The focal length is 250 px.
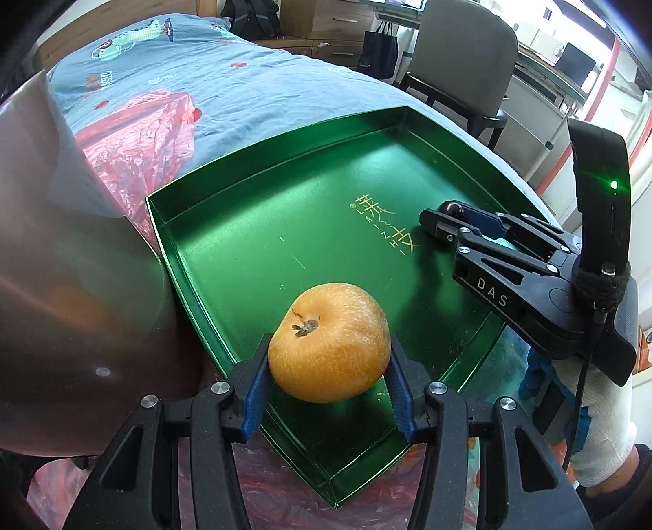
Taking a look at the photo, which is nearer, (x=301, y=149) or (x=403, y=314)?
(x=403, y=314)

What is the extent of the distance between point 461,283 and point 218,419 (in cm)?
12.7

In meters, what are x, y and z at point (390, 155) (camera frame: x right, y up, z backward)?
(0.067, 0.126, -0.234)

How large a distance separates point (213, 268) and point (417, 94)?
2043mm

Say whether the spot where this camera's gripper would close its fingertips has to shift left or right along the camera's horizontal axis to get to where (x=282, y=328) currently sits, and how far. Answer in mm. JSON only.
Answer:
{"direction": "left", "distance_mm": 18}

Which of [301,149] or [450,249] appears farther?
[301,149]

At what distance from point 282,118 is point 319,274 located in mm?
209

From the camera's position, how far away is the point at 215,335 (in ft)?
0.441

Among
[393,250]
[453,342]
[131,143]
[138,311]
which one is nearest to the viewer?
[138,311]

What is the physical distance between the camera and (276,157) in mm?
200

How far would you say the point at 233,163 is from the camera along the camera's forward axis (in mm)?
176

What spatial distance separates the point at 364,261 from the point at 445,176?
0.152m

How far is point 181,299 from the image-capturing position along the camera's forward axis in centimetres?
11.3

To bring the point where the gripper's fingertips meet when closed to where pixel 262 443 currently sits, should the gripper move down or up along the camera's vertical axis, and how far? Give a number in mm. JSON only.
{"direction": "down", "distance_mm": 55}

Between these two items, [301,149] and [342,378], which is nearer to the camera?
[342,378]

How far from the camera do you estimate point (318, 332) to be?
3.42 inches

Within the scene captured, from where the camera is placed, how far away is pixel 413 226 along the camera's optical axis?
0.192 meters

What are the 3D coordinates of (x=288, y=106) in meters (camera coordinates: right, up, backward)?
(-0.049, 0.219, -0.267)

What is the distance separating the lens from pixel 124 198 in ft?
0.516

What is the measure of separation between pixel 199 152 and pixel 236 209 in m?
0.092

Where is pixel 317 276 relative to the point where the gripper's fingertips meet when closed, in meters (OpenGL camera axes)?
(-0.006, 0.035, -0.032)

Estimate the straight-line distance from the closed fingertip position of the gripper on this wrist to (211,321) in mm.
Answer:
71

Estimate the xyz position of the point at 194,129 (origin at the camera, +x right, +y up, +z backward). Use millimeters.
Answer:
(-155, 171, -226)

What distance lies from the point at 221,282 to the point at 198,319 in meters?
0.042

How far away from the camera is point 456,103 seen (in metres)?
0.696

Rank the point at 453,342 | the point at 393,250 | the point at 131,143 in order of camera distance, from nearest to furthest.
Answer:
the point at 453,342, the point at 393,250, the point at 131,143

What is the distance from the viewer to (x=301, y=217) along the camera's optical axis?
18.3 centimetres
